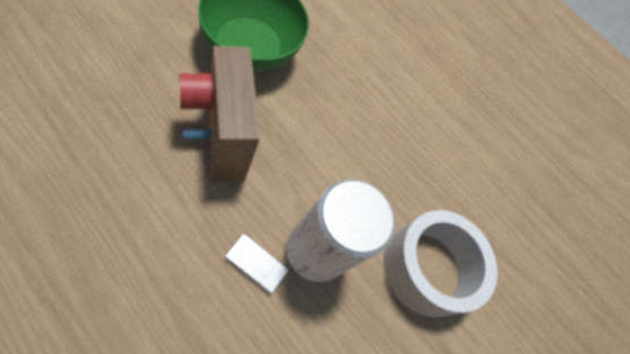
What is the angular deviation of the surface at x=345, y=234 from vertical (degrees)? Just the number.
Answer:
90
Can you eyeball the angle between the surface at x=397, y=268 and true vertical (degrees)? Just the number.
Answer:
0
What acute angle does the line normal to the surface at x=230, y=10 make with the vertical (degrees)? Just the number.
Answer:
50
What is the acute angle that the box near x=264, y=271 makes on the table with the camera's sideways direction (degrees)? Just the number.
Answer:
34
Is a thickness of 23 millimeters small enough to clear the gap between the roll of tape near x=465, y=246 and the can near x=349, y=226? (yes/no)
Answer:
Yes
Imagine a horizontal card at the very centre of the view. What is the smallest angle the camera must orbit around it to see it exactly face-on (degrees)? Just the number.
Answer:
29
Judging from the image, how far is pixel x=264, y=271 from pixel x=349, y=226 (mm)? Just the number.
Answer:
123
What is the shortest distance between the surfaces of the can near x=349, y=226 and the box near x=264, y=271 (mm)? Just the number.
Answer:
6
